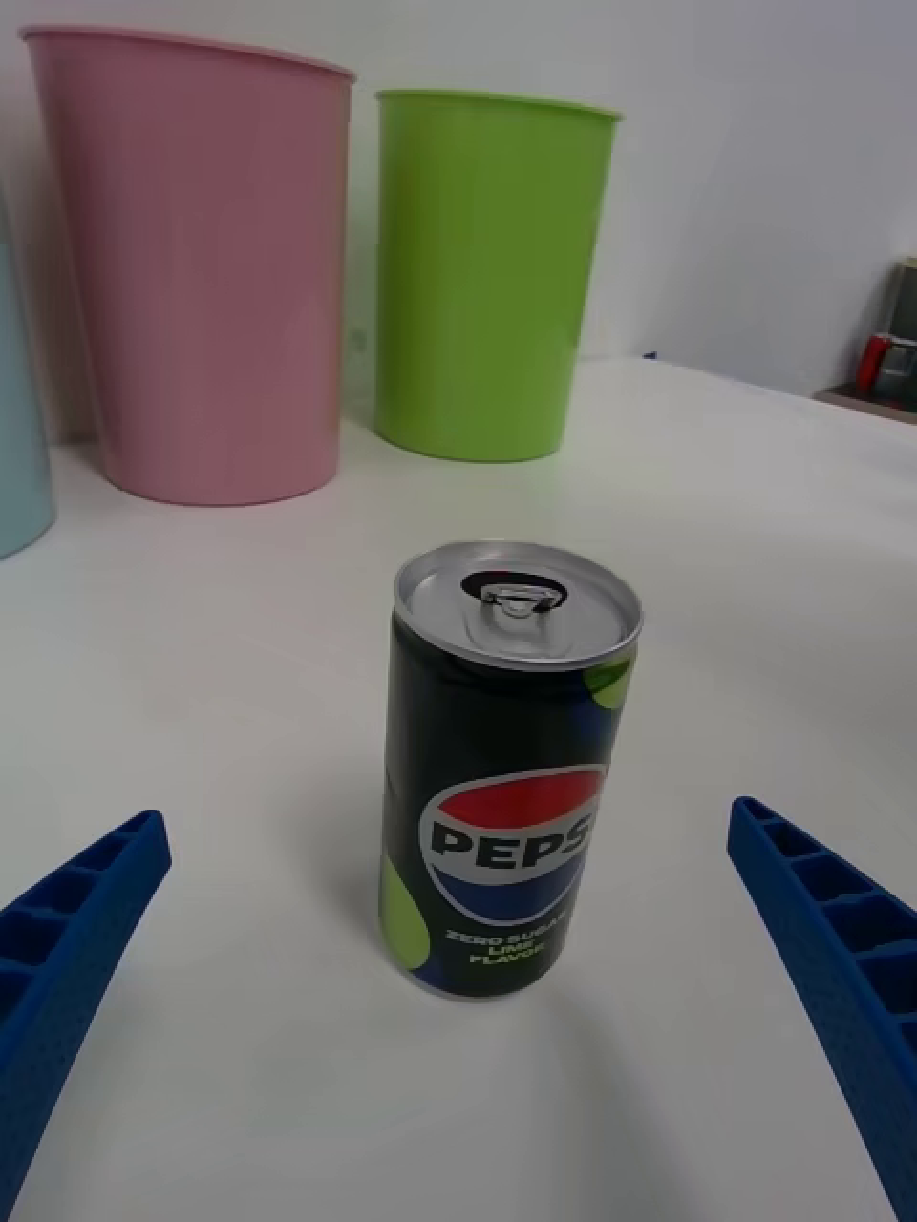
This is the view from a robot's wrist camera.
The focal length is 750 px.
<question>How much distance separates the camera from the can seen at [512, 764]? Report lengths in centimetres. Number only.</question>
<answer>14.9</answer>
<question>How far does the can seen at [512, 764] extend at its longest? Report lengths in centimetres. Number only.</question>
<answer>11.3</answer>
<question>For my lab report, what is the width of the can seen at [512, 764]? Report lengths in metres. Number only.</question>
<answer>0.049</answer>
